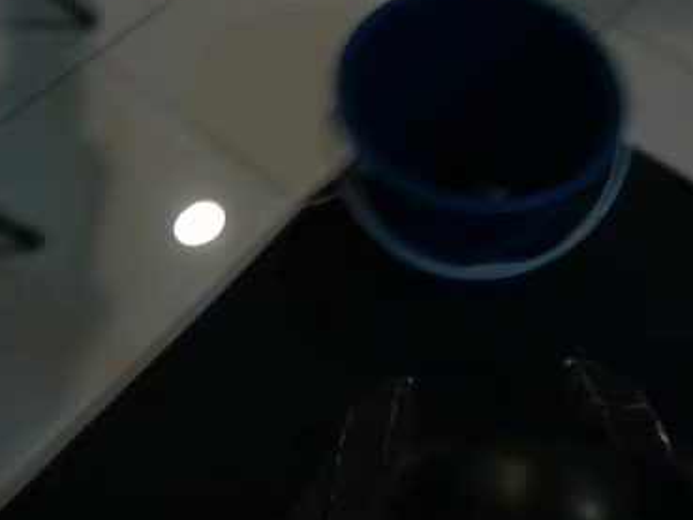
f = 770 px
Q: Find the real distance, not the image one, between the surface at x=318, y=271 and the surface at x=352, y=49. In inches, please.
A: roughly 11.3 in
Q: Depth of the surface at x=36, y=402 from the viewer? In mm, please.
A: roughly 876 mm
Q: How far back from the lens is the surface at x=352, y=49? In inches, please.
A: roughly 28.9 in
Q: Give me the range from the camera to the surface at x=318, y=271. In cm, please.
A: roughly 91.7 cm
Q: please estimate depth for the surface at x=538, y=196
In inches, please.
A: roughly 24.6 in
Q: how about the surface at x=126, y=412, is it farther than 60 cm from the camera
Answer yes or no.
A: yes
